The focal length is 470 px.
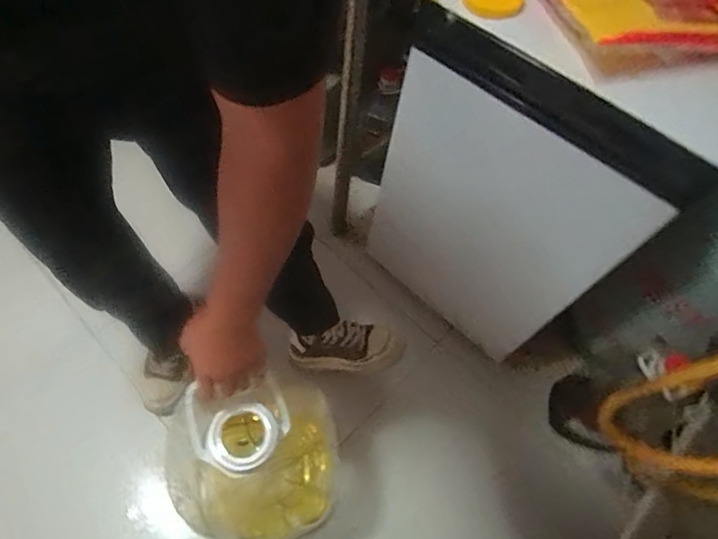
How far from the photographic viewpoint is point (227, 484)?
3.157 feet

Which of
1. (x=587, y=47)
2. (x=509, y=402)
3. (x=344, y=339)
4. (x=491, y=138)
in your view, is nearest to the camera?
(x=587, y=47)

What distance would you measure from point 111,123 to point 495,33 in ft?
1.756

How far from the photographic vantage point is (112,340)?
106.2cm

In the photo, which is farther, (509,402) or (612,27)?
(509,402)

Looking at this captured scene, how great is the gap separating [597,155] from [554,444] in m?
0.781

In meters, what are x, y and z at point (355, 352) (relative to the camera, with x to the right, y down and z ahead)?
(-0.012, 0.175, 1.003)

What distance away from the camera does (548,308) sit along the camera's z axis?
866mm

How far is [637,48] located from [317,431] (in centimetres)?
86.3

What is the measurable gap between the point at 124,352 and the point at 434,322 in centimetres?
75.4

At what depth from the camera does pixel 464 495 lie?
1.131 metres

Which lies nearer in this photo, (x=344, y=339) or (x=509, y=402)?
(x=344, y=339)

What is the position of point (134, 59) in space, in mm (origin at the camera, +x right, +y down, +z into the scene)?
(-300, -281, 598)

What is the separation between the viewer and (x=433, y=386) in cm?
127.2

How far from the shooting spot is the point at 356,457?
3.575 ft

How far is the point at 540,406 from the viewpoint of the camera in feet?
3.989

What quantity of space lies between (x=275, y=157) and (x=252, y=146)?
0.068 ft

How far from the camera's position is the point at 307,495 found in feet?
3.231

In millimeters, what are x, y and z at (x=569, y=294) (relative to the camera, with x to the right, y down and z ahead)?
(341, 41, 819)

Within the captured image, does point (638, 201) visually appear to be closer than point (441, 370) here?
Yes

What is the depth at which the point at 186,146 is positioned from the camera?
24.81 inches

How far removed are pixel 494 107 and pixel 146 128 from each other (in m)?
0.530

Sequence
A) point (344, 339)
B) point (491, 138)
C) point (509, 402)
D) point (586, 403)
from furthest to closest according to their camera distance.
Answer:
point (509, 402), point (586, 403), point (344, 339), point (491, 138)
